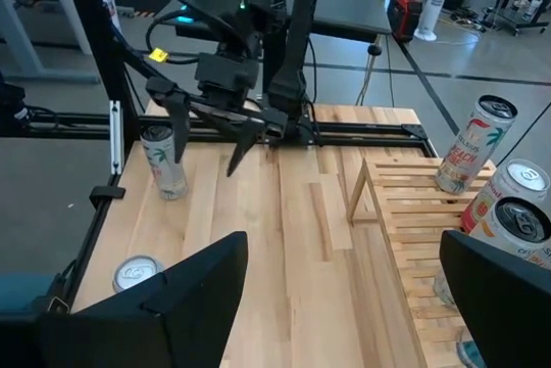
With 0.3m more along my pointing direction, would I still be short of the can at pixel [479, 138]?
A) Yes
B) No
A) Yes

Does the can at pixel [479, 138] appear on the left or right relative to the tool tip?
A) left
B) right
B) right

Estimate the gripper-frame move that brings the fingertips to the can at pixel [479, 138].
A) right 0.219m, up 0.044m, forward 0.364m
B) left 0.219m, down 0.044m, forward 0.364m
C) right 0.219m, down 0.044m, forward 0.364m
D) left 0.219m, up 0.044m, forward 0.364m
C) right 0.219m, down 0.044m, forward 0.364m

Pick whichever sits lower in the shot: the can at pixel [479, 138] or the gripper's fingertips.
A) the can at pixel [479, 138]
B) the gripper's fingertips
B) the gripper's fingertips

